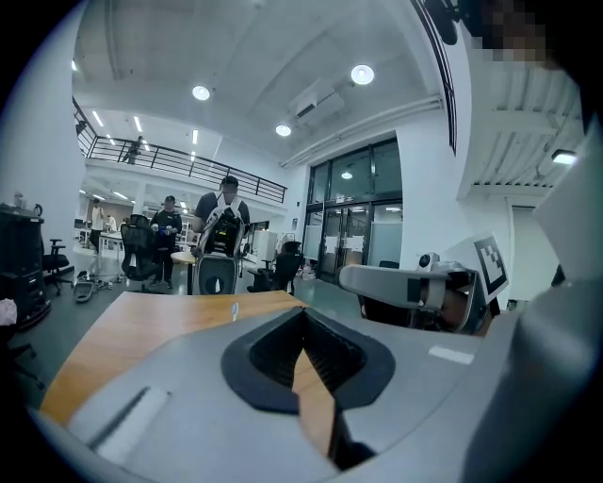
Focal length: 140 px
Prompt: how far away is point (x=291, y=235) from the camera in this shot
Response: Its depth is about 214.1 inches.

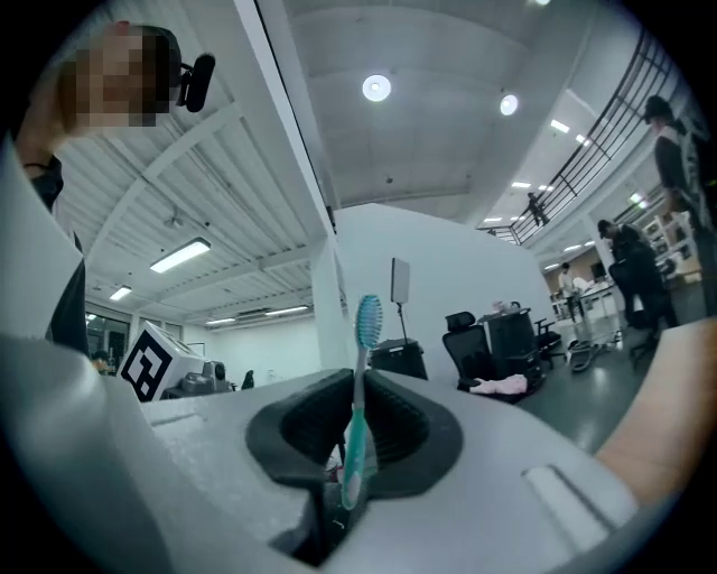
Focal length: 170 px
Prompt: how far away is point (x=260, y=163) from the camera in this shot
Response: Its depth is about 42.8 inches.

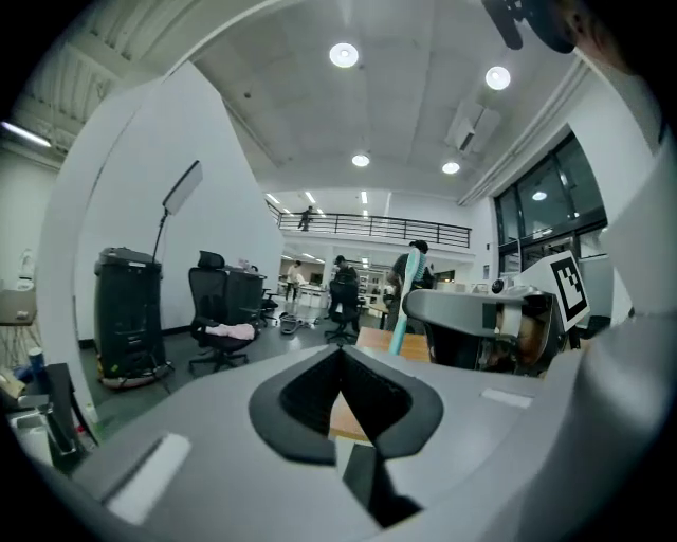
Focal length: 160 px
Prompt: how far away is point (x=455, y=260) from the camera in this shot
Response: Its depth is about 191.1 inches.

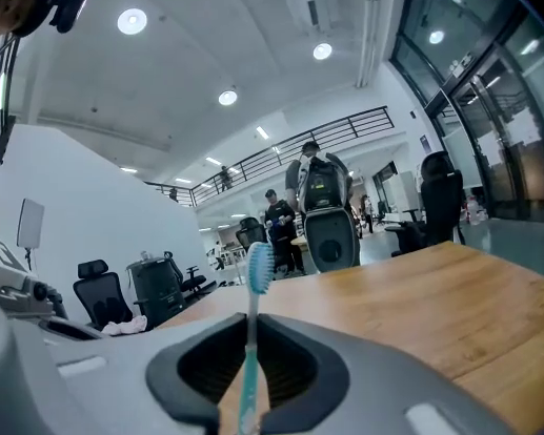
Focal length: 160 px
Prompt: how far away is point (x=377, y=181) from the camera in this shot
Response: Its depth is about 252.5 inches.

